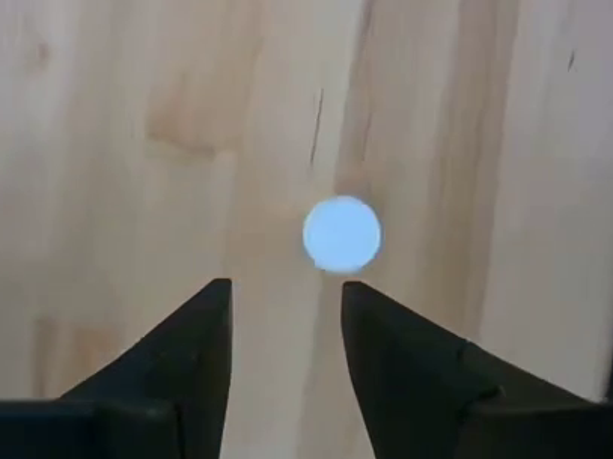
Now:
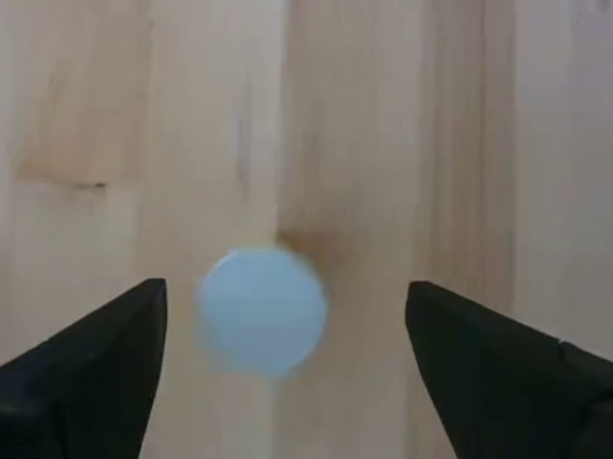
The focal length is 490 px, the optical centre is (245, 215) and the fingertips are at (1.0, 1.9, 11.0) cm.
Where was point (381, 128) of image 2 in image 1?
[412, 129]
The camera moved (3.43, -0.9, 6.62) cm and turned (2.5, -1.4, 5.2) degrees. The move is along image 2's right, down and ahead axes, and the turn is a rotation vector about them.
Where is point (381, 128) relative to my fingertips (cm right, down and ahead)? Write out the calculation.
Same point in image 1: (412, 129)
Lens distortion: small
With the camera's turn undone = (412, 129) rotated by (-2.5, 1.4, -5.2) degrees = (417, 135)
Parallax in x = 417 - 381 = 36 px
Pixels from centre = 417 - 245 = 172 px
Depth = (focal length * move right - pixels from centre * move ahead) / parallax = (490 * 3.43 - 172 * 6.62) / 36 = (1680.7 - 1138.64) / 36 = 542.06 / 36 = 15.1 cm
Right of the camera = (x - centre x) * depth / focal length = (381 - 245) * 15.1 / 490 = 4.2 cm
Down from the camera = (y - centre y) * depth / focal length = (128 - 215) * 15.1 / 490 = -2.7 cm
From the fingertips = (right, down, depth) - fingertips = (4.2, -2.7, 15.1) - (1.0, 1.9, 11.0) = (3.2, -4.6, 4.1) cm
Would the fingertips close on that exact spot? no
